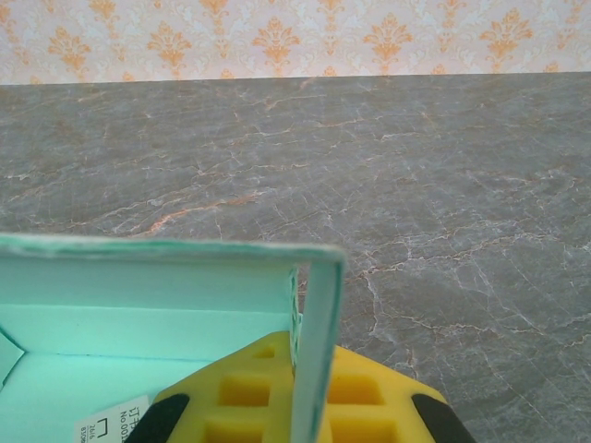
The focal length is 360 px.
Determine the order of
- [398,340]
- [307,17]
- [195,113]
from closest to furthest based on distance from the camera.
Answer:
[398,340], [195,113], [307,17]

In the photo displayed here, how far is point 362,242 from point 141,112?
31.4cm

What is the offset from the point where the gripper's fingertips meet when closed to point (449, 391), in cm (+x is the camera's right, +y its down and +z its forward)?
(7.2, 4.8, 7.9)

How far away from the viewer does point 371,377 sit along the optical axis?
0.232ft

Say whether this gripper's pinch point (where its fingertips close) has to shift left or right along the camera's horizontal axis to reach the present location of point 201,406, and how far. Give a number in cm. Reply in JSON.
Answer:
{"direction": "left", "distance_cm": 1.7}

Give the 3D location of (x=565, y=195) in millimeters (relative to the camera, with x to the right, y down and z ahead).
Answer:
(203, -18, 272)

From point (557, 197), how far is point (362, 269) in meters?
0.168

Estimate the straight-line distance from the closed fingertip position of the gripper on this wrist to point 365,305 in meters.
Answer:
0.123

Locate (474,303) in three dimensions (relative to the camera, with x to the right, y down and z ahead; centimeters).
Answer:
(10.1, 4.9, 20.7)

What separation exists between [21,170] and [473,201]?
0.400 metres

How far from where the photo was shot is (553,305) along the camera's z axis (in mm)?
203

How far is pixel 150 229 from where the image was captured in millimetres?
267

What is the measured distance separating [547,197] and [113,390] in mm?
309

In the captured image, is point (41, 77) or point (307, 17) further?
point (41, 77)

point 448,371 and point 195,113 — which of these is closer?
point 448,371

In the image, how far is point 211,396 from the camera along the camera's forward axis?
0.210 feet

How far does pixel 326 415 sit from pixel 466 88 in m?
0.447

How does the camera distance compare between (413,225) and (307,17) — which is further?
(307,17)

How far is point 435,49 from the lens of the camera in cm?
45.6

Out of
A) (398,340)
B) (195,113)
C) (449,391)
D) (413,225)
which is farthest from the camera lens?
(195,113)

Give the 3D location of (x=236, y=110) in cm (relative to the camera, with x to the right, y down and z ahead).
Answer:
(-7.0, -12.1, 40.4)

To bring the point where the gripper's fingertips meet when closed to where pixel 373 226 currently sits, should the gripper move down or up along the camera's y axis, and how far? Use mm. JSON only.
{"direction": "up", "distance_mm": 29}

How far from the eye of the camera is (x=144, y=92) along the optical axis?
0.455m

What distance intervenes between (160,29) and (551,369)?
0.525 metres

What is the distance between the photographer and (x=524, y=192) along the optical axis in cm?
27.7

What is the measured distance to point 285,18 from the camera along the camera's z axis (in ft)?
1.459

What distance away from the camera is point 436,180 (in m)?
0.293
